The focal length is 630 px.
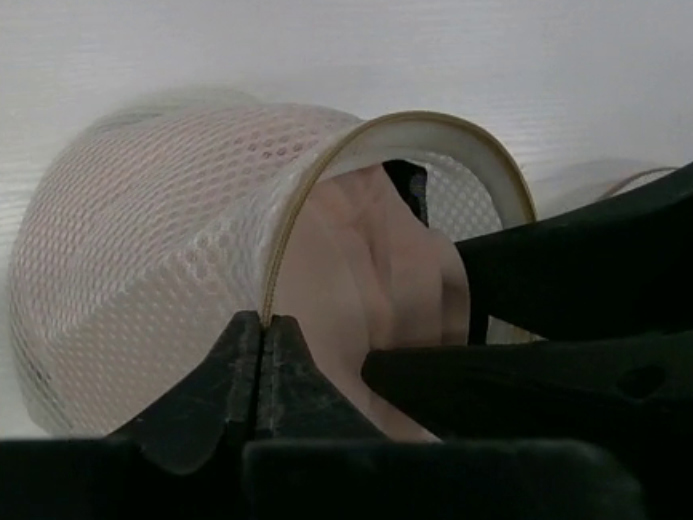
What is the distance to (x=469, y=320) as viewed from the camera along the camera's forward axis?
0.22m

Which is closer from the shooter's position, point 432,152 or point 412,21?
point 432,152

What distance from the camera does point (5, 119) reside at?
0.804 ft

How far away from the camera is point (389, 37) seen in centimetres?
28.4

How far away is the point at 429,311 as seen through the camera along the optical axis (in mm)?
196

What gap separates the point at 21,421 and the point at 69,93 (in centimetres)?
13.9

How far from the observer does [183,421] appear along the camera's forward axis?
0.08 metres

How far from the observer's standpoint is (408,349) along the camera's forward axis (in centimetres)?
17.3

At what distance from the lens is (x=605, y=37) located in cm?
31.0

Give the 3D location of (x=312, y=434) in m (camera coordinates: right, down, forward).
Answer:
(-0.004, 0.022, 0.078)

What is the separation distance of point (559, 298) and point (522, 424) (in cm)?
5.7

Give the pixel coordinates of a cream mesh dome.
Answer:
(127, 248)

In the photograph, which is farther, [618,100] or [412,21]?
[618,100]

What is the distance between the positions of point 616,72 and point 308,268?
0.22 meters

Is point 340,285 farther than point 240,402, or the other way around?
point 340,285

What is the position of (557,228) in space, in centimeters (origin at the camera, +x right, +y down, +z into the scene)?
(6.0, -0.9, 18.5)

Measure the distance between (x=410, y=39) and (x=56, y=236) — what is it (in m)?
0.17

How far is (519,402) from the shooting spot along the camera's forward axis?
5.83 inches
